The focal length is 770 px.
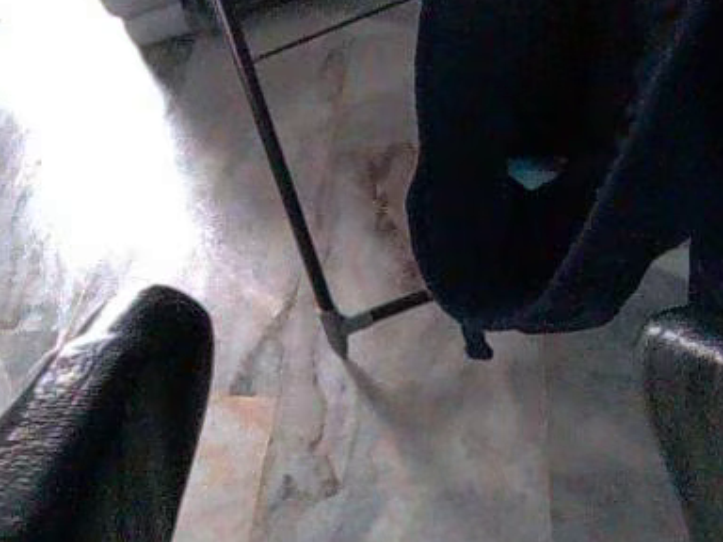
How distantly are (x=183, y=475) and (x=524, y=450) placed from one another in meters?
0.75

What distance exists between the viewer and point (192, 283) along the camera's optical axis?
1.01 metres

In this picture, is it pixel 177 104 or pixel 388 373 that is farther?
pixel 177 104

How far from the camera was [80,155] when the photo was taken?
1.24 meters

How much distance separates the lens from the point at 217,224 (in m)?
1.08

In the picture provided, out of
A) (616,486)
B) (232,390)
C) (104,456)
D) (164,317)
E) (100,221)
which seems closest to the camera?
(104,456)

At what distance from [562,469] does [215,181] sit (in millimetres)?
651

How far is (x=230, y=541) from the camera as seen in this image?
0.78m

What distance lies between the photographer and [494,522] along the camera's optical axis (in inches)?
29.51

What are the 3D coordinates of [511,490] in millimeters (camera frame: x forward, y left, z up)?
(768, -152, -223)

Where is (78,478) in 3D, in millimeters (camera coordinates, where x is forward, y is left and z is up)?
(61, 23, -17)

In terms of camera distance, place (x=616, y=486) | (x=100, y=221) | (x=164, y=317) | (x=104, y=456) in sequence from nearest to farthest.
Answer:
(x=104, y=456) → (x=164, y=317) → (x=616, y=486) → (x=100, y=221)

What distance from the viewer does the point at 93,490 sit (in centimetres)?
6.3

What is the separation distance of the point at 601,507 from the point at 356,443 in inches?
10.22

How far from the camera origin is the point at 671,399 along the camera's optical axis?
9.2 cm

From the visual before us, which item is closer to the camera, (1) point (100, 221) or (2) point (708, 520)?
(2) point (708, 520)

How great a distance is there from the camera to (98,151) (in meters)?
1.24

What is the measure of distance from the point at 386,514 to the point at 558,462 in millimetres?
184

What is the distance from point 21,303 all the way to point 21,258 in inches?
3.53

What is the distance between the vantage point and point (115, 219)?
1122 mm

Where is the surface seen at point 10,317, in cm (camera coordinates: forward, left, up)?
(102.8, 46.8, -6.2)

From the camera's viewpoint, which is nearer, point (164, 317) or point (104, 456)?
point (104, 456)

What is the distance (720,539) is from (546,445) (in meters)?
0.75
